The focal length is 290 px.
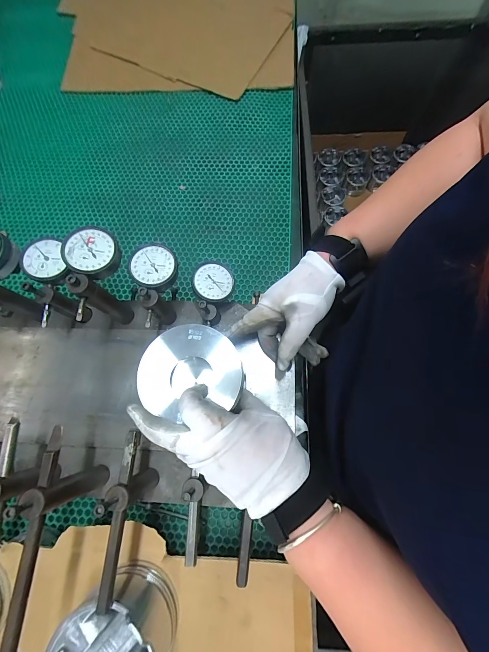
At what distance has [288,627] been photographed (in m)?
0.309

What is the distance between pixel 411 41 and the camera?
64.64 inches

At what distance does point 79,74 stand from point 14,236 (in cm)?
66.6

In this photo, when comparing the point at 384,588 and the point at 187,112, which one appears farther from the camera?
the point at 187,112

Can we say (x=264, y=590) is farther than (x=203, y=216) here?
No

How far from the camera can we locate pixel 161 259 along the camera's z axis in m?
0.336

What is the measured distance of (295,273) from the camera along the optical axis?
0.312 metres

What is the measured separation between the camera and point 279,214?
1.993 feet

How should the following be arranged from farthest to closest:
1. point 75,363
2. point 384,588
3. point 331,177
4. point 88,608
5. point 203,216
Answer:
point 331,177 > point 203,216 > point 75,363 > point 88,608 > point 384,588

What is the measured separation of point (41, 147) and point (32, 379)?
2.060 feet

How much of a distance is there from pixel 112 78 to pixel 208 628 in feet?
4.208

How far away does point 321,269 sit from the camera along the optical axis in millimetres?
300

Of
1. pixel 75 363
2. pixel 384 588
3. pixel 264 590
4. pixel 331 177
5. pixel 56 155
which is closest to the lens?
pixel 384 588

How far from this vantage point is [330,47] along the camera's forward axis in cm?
151.4

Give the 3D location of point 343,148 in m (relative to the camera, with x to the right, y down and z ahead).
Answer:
(0.596, -1.066, 1.720)

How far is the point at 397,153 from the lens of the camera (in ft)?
5.455

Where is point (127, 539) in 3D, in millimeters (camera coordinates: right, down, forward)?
(-139, 253, 341)

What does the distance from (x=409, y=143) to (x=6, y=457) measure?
217.5 cm

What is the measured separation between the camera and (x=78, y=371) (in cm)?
37.8

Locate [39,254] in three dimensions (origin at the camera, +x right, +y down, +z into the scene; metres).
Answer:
(-0.239, -0.083, 0.335)

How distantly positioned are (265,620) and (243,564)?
0.077m

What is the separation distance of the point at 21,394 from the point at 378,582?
430mm

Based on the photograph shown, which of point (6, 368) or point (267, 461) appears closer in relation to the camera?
point (267, 461)
